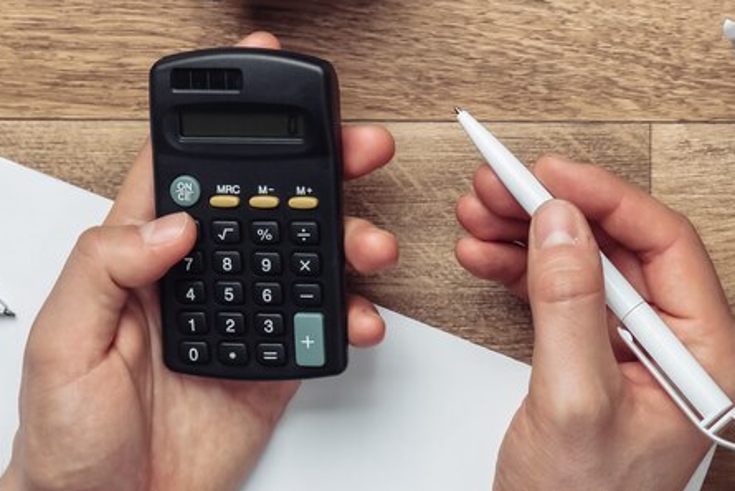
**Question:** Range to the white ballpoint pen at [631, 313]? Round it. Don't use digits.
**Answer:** sixty centimetres

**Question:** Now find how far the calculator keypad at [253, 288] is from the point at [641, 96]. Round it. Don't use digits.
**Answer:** fifteen centimetres

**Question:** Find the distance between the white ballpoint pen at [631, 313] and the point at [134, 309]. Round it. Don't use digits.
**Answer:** seventeen centimetres

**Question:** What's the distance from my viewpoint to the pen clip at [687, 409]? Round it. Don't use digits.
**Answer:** fifty-nine centimetres

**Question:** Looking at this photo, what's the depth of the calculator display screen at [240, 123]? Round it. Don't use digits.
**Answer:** sixty centimetres

